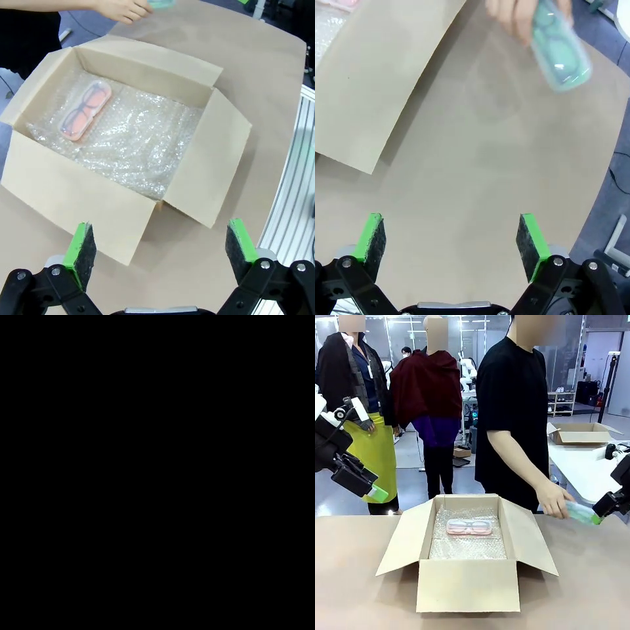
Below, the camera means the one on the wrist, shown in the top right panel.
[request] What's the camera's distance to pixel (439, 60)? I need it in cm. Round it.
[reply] 35
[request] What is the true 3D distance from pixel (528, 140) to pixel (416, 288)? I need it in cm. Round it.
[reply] 30
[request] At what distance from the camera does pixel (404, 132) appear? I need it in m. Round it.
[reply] 0.34
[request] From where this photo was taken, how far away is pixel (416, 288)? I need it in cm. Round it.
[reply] 35
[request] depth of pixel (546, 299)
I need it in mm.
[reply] 74
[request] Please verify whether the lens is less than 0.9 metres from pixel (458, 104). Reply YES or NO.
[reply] YES
